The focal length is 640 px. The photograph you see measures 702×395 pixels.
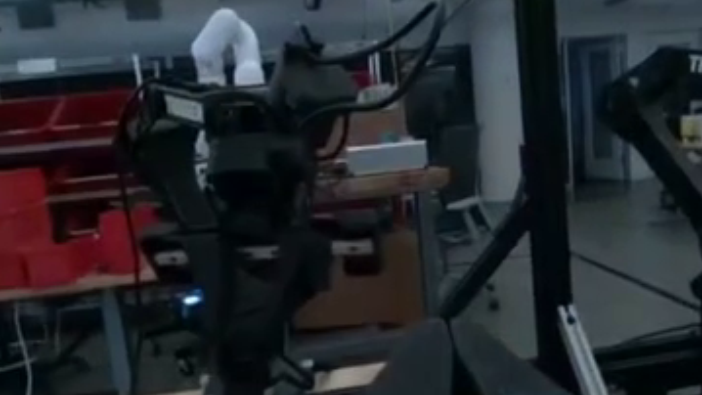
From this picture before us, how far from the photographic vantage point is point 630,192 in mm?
5190

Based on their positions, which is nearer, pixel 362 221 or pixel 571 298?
pixel 362 221

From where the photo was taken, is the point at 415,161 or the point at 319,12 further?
the point at 319,12

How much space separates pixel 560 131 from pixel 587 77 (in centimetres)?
449.1

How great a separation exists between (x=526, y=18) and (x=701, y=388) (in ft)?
1.62

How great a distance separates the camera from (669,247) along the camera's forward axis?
15.227 feet

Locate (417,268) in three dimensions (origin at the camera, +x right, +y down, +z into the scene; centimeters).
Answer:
(27.6, 29.6, 258.5)

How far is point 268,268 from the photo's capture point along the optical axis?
0.48 meters

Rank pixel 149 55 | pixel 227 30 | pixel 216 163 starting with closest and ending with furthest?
pixel 216 163 < pixel 227 30 < pixel 149 55

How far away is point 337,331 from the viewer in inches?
99.53

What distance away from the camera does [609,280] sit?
13.565 ft

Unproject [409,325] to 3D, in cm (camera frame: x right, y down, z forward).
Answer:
(23.6, 51.3, 249.4)

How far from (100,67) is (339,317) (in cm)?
328.5

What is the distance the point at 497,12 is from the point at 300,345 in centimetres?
337.0

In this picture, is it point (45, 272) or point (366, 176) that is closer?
point (45, 272)

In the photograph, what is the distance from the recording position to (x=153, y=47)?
16.138 ft

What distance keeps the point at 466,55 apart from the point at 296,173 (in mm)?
4546

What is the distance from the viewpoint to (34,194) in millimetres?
2173

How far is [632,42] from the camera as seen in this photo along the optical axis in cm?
481.5

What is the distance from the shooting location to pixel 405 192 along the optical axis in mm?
2462

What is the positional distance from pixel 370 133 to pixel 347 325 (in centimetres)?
92.3

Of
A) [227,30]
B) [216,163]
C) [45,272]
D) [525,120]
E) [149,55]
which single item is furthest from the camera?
[149,55]

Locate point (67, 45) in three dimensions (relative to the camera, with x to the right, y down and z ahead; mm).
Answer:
(-2061, -1096, 4865)
